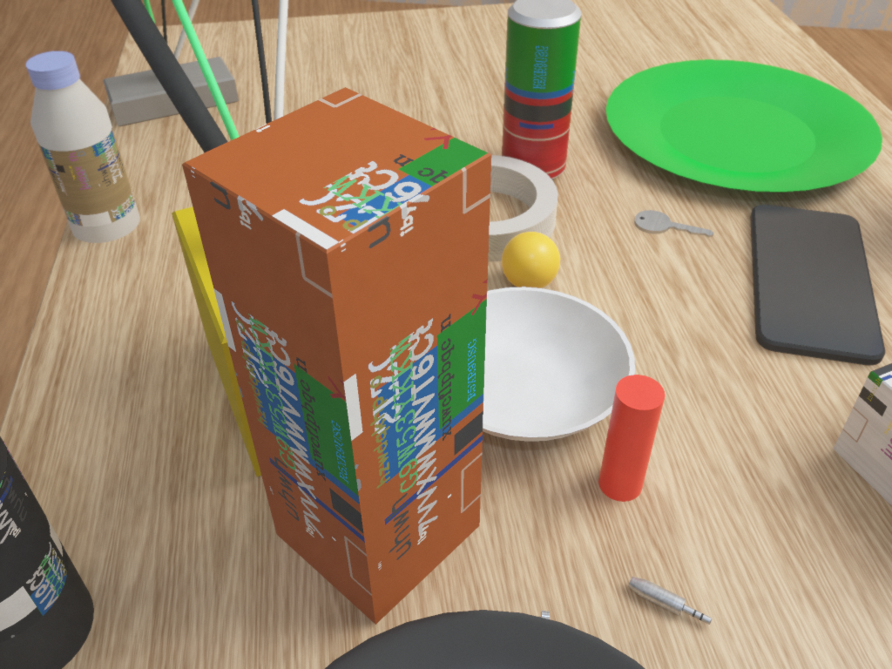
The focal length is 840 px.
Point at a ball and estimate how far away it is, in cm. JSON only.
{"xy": [530, 260], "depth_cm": 55.2}
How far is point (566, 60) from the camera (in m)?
0.609
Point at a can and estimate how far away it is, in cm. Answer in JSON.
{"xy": [540, 82], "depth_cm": 61.5}
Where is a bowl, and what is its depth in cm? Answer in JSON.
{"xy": [549, 364], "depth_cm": 52.1}
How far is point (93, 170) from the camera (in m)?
0.587
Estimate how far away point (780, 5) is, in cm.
244.8
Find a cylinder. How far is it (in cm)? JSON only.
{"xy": [631, 436], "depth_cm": 41.5}
